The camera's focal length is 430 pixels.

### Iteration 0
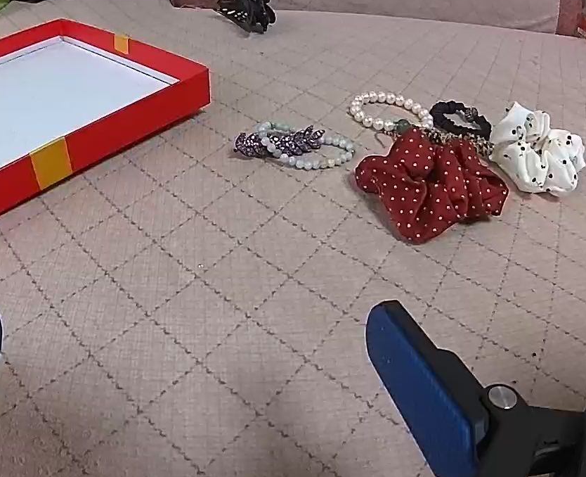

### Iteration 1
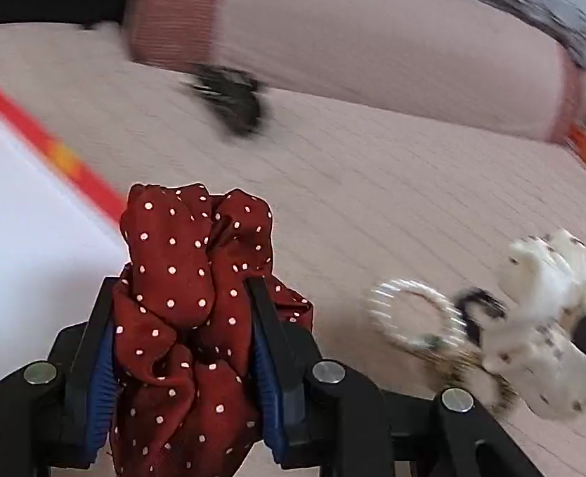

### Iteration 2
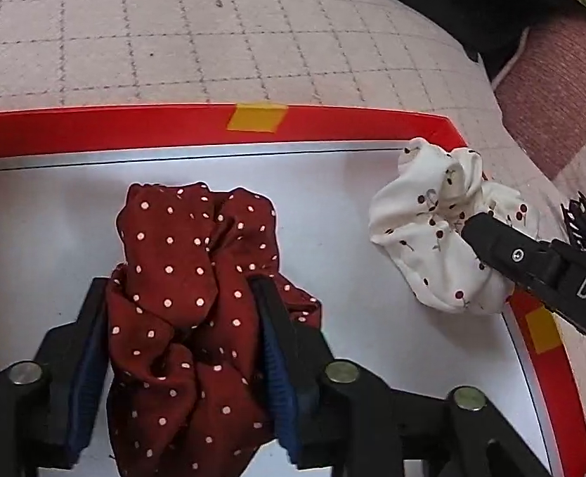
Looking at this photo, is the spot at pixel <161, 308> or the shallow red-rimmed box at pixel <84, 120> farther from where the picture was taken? The shallow red-rimmed box at pixel <84, 120>.
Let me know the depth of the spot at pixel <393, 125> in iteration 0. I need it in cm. 33.5 centimetres.
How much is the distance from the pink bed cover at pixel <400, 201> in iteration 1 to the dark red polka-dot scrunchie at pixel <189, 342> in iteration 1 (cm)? 31.5 centimetres.
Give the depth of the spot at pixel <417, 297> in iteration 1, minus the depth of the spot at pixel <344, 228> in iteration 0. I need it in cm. 5.1 centimetres.
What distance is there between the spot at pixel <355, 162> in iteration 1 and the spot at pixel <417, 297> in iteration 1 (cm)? 15.8 centimetres.
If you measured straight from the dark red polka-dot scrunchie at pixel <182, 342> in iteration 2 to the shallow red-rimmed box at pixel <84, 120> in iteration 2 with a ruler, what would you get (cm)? 8.4 centimetres.
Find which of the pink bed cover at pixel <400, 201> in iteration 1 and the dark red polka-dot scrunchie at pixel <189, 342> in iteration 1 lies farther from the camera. The pink bed cover.
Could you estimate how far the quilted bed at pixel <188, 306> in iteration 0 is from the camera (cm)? 20.0 centimetres.
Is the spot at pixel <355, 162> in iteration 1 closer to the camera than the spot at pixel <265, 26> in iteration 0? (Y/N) Y.
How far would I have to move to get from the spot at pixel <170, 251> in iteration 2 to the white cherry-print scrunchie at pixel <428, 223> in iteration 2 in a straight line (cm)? 12.3 centimetres.
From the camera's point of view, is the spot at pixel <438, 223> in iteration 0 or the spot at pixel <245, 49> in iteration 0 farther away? The spot at pixel <245, 49> in iteration 0.
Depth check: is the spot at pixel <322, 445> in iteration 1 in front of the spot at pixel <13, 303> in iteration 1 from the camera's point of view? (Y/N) Y.
